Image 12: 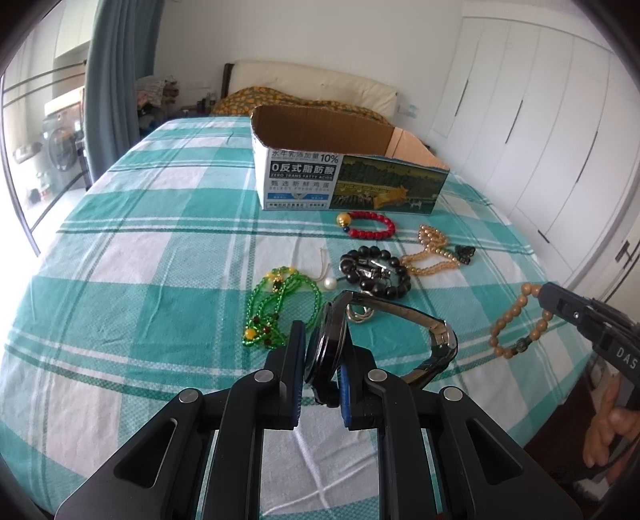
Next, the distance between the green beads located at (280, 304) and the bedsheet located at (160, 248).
141mm

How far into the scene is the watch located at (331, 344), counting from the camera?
89mm

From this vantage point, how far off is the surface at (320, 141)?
428mm

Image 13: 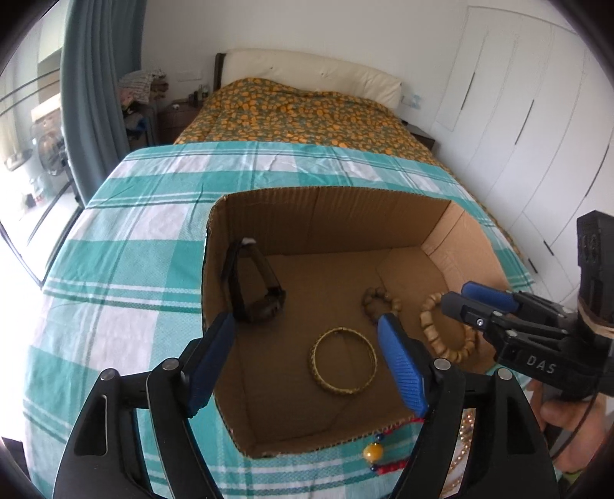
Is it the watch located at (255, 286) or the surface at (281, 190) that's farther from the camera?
the watch located at (255, 286)

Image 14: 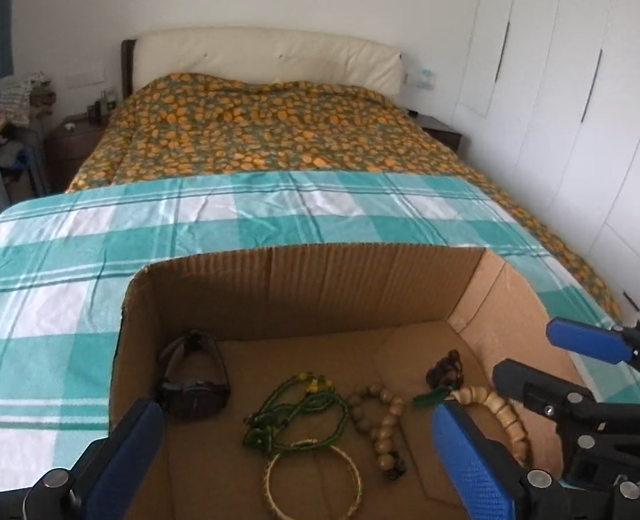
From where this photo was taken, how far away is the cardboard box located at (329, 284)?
280mm

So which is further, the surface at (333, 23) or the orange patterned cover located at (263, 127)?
the surface at (333, 23)

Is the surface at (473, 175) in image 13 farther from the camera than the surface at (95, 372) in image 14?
yes

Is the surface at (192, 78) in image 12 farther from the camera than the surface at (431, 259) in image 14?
yes

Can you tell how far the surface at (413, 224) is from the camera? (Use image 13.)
284mm

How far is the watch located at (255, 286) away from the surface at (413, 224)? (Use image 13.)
210mm

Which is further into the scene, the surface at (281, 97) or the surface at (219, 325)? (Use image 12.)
the surface at (281, 97)

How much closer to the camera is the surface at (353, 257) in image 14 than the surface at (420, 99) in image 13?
1733mm

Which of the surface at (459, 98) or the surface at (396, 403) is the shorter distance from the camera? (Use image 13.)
the surface at (396, 403)

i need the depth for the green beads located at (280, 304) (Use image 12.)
195mm

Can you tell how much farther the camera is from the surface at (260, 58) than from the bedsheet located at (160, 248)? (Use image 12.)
1466mm

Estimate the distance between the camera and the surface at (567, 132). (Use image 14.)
1690mm

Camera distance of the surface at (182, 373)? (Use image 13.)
66mm

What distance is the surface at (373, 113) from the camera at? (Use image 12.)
2087mm

